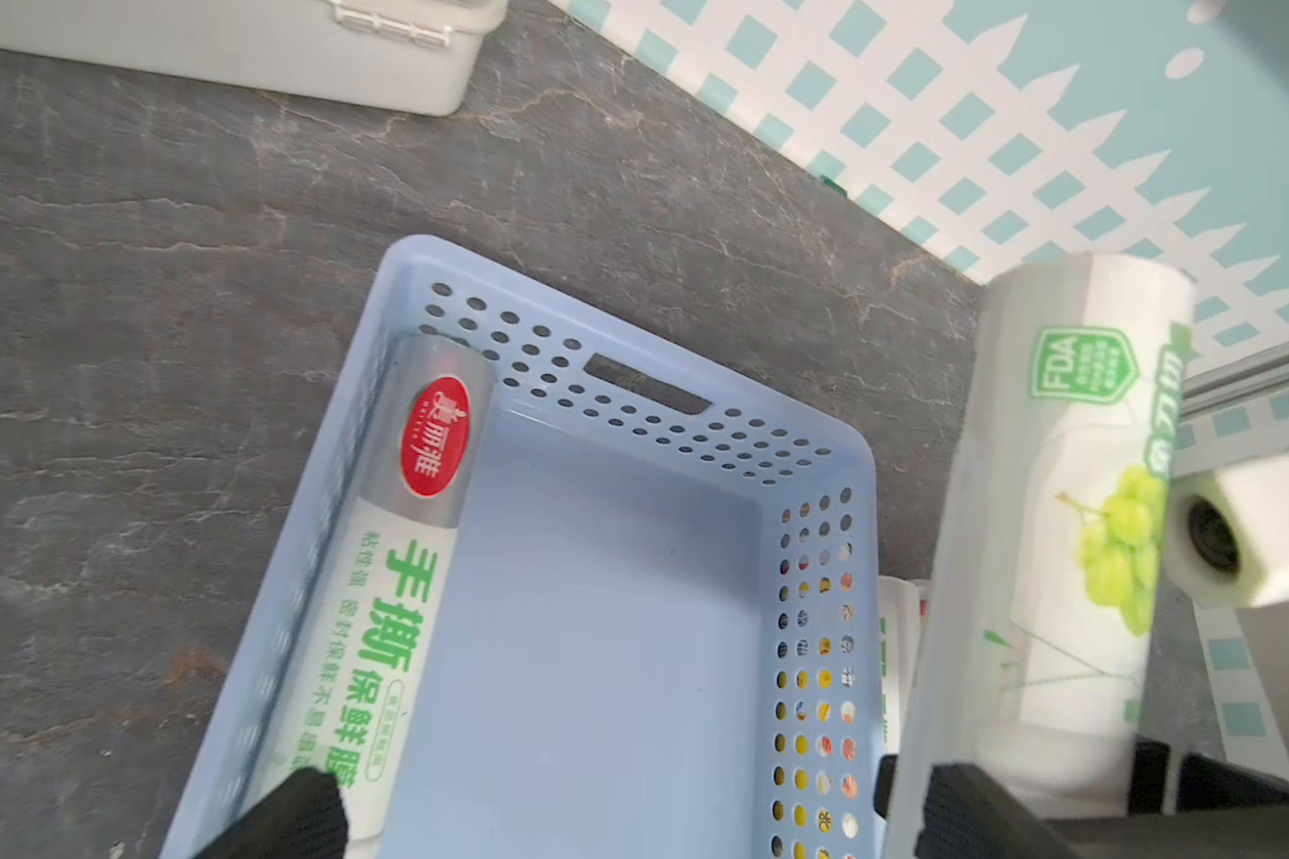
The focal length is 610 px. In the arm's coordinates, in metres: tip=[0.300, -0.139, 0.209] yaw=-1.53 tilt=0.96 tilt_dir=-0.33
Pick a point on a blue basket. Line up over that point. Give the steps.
Blue basket: pixel (632, 797)
Spot straight below the gripper: (412, 763)
Offset right in the image ≈ 0.102 m
Offset up in the image ≈ -0.016 m
Image right, in the arm's axes = (cos(yaw), sin(yaw)) = (cos(-1.53), sin(-1.53)) = (0.041, -0.999)
Image up, in the arm's axes = (-sin(yaw), cos(yaw)) = (0.999, 0.041)
Move = offset right · image right + offset up · image up = 0.102 · (0.041, -0.999) + (-0.016) · (0.999, 0.041) = (-0.012, -0.103) m
Goal = tip + move = (0.300, -0.139) + (-0.012, -0.103) = (0.288, -0.242) m
Length of the move = √((-0.012)² + (-0.103)²) = 0.104 m
Already lined up (within 0.02 m)? 0.104 ≥ 0.02, so no
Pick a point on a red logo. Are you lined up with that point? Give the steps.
Red logo: pixel (432, 442)
Spot straight below the gripper: (412, 763)
Offset right in the image ≈ -0.014 m, ignoring height (the point only appears right of the landing spot because of the viewpoint)
Offset up in the image ≈ 0.115 m
Image right, in the arm's axes = (cos(yaw), sin(yaw)) = (cos(-1.53), sin(-1.53)) = (0.041, -0.999)
Image up, in the arm's axes = (-sin(yaw), cos(yaw)) = (0.999, 0.041)
Move = offset right · image right + offset up · image up = -0.014 · (0.041, -0.999) + 0.115 · (0.999, 0.041) = (0.114, 0.019) m
Goal = tip + move = (0.300, -0.139) + (0.114, 0.019) = (0.414, -0.120) m
Length of the move = √(0.114² + 0.019²) = 0.116 m
Lined up (within 0.02 m)? 0.116 ≥ 0.02, so no
